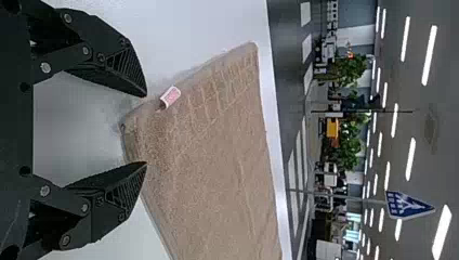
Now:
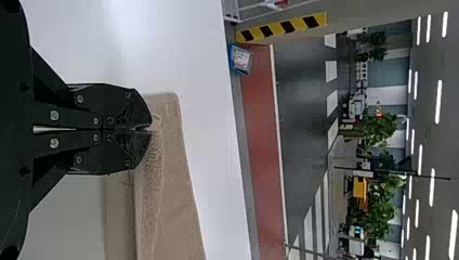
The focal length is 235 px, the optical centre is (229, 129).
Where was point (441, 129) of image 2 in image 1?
[405, 67]
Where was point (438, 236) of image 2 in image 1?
[397, 161]
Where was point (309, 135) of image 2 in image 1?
[288, 83]
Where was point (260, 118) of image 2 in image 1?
hidden
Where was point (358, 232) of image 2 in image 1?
[332, 167]
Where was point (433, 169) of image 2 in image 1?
[396, 104]
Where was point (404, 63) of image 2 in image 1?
[372, 1]
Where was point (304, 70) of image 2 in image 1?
[282, 15]
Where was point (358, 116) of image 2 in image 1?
[331, 59]
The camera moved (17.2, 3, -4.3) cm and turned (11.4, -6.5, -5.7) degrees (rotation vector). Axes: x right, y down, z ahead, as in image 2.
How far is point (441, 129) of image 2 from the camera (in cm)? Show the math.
Same point in image 1: (405, 67)
Lens distortion: small
Corrected for the turn = (405, 67) rotated by (-11.4, 6.5, 5.7) degrees = (449, 132)
Shift in x = 449 − 441 = 8 px, too small to triangulate
Estimated depth ≈ 638.9 cm
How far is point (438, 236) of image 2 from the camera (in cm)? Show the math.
Same point in image 1: (397, 161)
Lens distortion: small
Corrected for the turn = (397, 161) rotated by (-11.4, 6.5, 5.7) degrees = (446, 238)
Shift in x = 446 − 438 = 8 px, too small to triangulate
Estimated depth ≈ 629.5 cm
